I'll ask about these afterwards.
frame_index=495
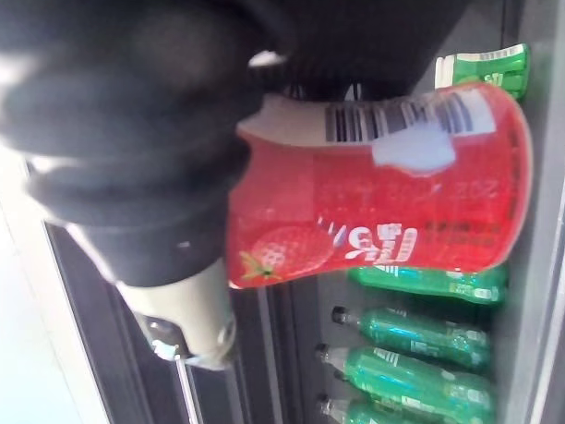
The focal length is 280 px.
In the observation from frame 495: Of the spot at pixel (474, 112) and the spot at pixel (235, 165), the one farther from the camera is the spot at pixel (474, 112).
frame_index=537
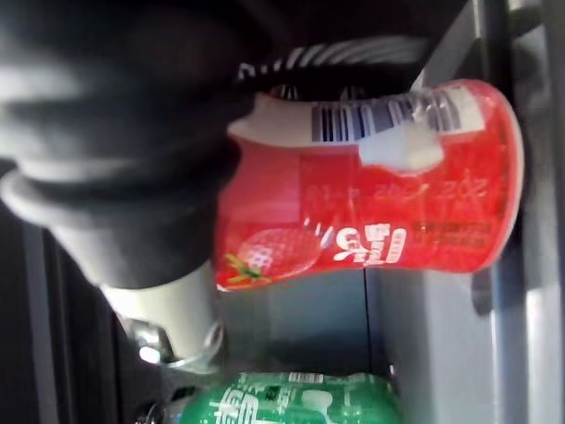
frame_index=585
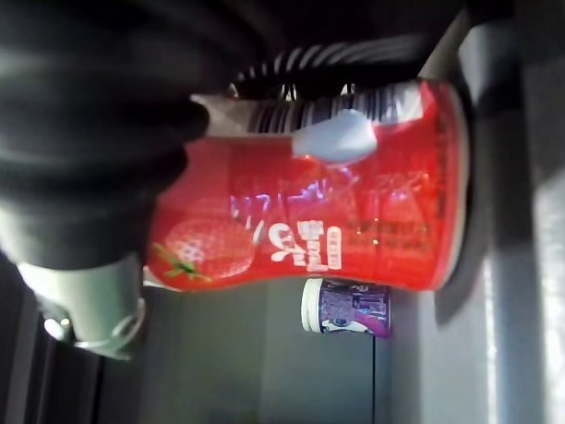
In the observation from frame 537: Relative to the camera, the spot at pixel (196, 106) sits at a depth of 6 centimeters.
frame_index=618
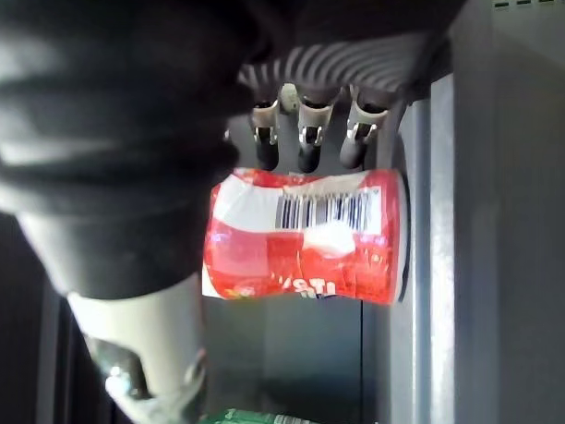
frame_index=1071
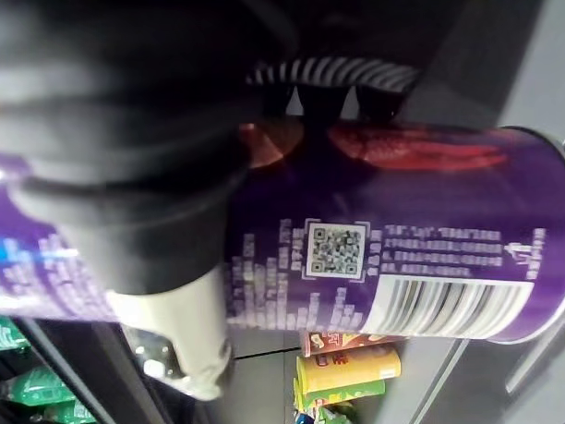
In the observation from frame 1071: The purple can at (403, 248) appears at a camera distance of 8 centimeters.
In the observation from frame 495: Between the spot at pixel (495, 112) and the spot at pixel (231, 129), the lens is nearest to the spot at pixel (231, 129).
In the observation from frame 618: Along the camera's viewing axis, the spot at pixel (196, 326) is 7 centimeters out.
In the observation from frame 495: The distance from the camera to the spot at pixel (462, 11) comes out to 8 centimeters.
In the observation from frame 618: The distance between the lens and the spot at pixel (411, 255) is 11 centimeters.
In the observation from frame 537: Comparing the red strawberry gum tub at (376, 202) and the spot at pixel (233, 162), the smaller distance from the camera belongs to the spot at pixel (233, 162).
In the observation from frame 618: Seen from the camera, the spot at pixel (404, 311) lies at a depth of 12 centimeters.
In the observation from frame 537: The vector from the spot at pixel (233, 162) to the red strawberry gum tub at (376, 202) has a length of 5 centimeters.
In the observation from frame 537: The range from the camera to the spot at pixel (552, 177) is 9 centimeters.
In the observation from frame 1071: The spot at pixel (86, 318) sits 9 centimeters from the camera.
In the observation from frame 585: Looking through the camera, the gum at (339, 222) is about 9 centimeters away.
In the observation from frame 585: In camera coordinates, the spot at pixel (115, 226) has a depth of 7 centimeters.
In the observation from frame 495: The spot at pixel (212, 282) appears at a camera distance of 9 centimeters.
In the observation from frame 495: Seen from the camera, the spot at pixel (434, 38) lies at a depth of 9 centimeters.
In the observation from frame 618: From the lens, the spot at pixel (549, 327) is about 19 centimeters away.
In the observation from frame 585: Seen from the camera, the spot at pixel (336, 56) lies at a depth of 8 centimeters.
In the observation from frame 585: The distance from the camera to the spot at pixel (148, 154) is 6 centimeters.
